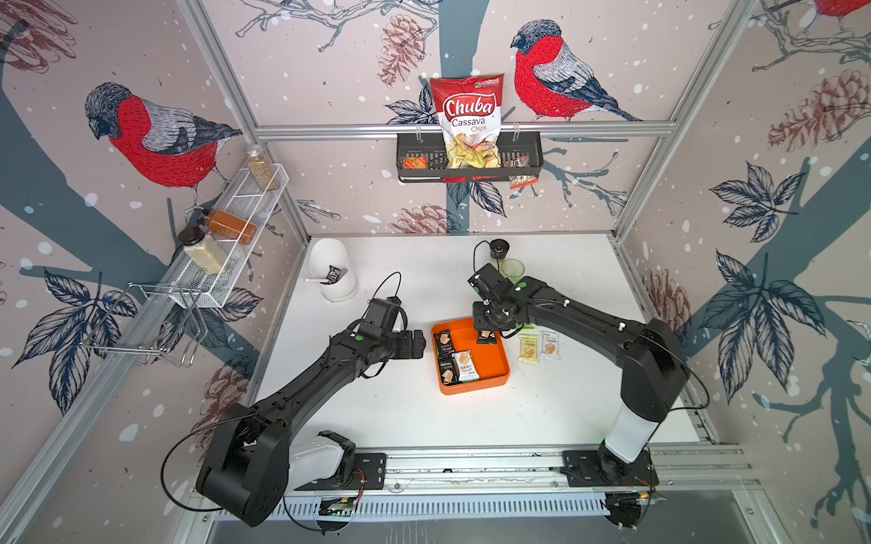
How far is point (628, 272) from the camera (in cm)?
114.2
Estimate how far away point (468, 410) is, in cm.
83.9
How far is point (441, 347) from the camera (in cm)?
90.8
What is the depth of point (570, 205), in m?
1.205
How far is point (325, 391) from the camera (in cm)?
62.0
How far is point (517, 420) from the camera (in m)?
0.828
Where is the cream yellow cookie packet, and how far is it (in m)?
(529, 353), 0.914 m
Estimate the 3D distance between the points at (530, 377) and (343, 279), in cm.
59.1
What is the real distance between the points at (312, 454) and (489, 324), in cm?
42.7
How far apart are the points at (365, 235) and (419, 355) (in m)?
0.604
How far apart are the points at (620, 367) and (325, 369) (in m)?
0.458
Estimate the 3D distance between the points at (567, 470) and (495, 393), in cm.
22.6
